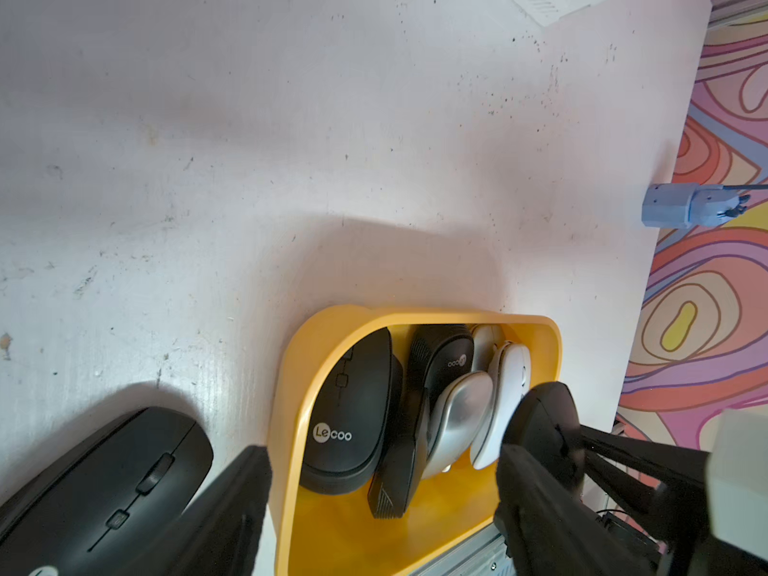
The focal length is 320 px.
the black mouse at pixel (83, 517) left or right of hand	left
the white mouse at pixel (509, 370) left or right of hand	right
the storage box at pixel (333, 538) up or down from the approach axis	down
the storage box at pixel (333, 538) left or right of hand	left
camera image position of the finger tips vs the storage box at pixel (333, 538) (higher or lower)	higher
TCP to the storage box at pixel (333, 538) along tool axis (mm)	55
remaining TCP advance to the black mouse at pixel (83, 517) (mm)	17
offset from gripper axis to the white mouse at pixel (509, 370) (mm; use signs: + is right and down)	(110, 99)
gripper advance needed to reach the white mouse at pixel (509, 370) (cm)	15.2
